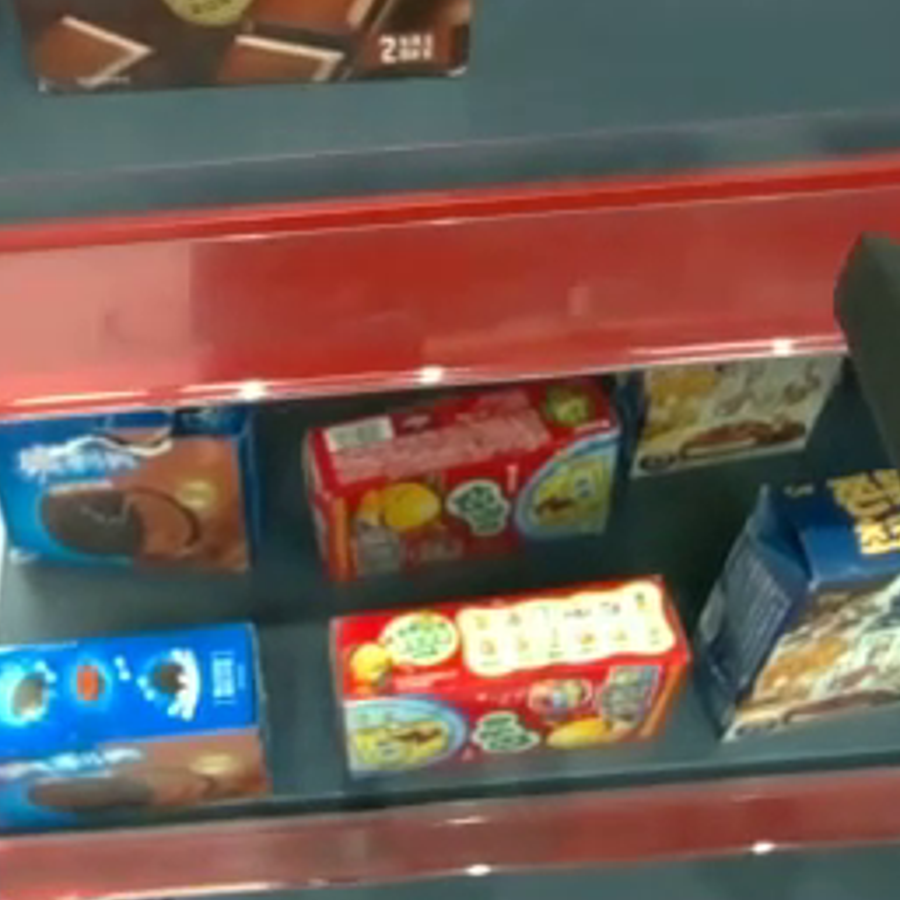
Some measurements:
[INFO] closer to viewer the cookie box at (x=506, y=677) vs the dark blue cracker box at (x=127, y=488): the cookie box
